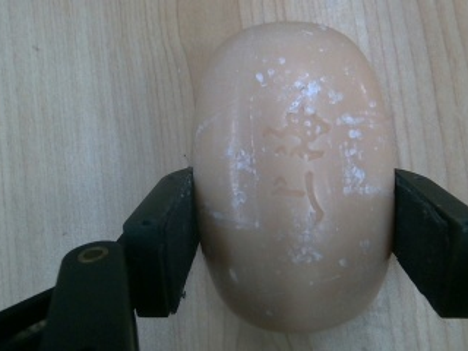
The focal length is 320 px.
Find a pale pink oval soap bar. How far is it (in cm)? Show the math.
Position in the image: (296, 149)
Endpoints: (294, 24), (294, 329)
Apparent span = 329 - 24 = 305 px
True span: about 7.6 cm
Depth = focal length * true span / apparent span = 320 * 7.6 / 305 = 8.0 cm
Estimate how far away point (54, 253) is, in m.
0.11
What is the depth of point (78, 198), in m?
0.11
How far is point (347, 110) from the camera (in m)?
0.08
